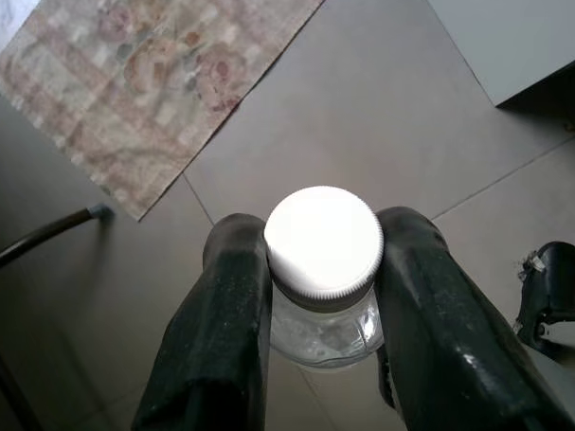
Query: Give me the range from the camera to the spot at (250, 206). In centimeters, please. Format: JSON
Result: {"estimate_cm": 67.2}
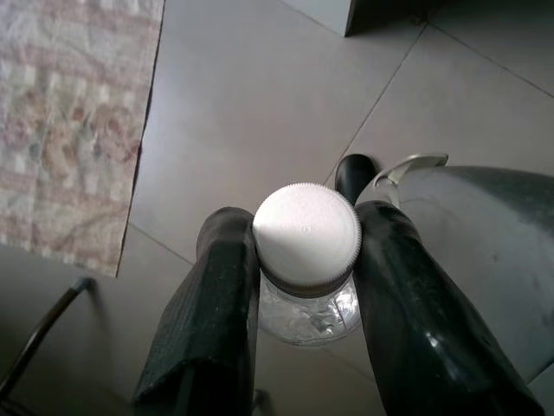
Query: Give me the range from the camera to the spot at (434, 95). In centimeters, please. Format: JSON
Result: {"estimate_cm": 59.5}
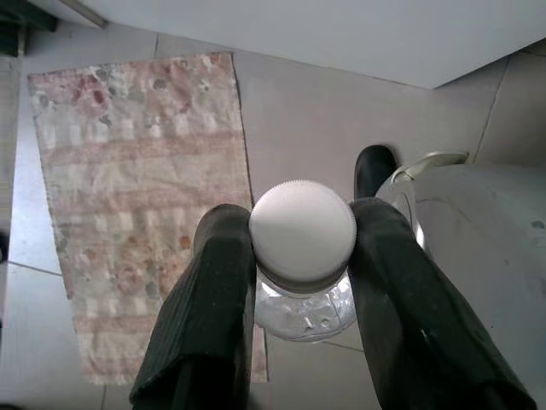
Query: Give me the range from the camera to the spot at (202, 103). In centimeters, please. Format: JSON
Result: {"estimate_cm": 63.7}
